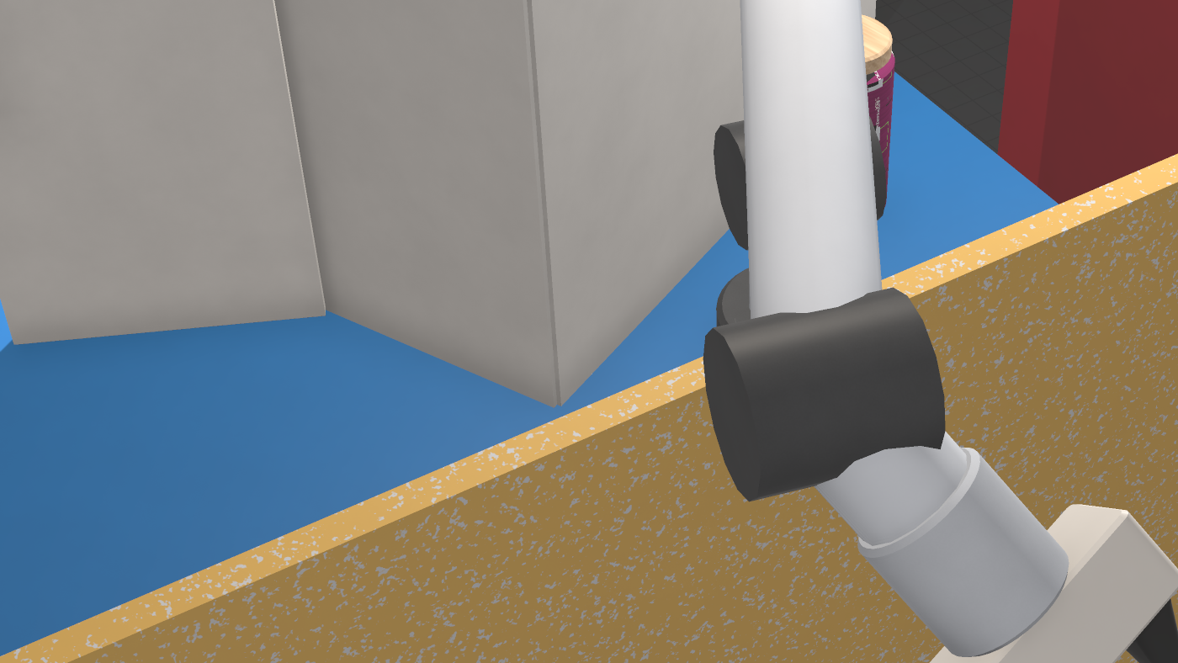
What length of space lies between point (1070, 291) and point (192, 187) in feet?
2.003

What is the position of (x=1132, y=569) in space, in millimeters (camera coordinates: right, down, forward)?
(264, 115, 1037)

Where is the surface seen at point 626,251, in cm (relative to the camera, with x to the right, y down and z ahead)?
(2.6, -5.5, 148.0)

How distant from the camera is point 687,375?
109.3 centimetres

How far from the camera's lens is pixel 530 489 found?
1063 mm

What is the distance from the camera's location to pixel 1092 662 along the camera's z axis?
103.0 cm

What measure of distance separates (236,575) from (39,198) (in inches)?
21.52

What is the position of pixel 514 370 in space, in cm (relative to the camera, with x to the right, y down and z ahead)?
(-5.1, 2.7, 147.7)

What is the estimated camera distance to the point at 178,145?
1.445m

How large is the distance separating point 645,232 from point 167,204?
0.332 metres

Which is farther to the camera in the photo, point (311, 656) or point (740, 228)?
point (740, 228)

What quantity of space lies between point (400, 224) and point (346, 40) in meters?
0.143

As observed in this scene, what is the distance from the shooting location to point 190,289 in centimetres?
152.8

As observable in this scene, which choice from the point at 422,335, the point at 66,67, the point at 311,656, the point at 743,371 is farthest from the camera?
the point at 422,335

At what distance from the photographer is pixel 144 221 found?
4.871 feet

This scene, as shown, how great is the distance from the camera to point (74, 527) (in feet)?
4.630

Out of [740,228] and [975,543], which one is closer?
[975,543]

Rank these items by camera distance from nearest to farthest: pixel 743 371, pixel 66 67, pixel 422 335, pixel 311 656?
pixel 743 371
pixel 311 656
pixel 66 67
pixel 422 335

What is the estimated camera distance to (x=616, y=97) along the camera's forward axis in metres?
1.390

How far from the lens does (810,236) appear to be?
102.9 centimetres

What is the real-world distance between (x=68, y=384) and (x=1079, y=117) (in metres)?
1.081

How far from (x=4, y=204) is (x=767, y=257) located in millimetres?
650

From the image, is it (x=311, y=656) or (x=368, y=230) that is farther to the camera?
(x=368, y=230)
